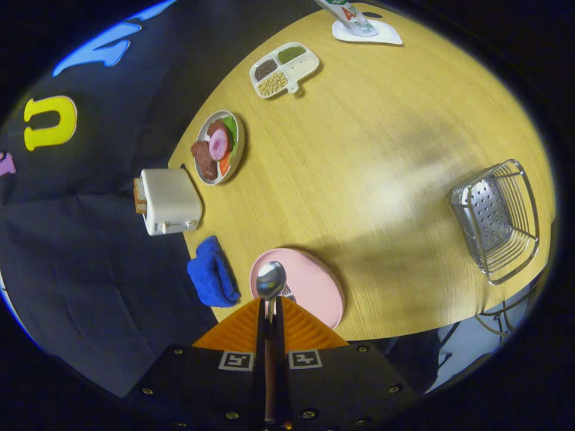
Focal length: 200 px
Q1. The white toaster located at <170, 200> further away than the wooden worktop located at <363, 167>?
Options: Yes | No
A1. Yes

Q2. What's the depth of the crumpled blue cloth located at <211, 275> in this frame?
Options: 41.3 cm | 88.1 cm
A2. 41.3 cm

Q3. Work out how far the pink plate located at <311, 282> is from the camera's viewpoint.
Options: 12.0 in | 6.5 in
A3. 12.0 in

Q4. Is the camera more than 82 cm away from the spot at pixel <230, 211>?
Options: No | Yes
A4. No

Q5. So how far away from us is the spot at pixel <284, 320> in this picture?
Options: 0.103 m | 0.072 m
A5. 0.103 m

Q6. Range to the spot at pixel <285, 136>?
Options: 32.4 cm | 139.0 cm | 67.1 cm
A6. 32.4 cm

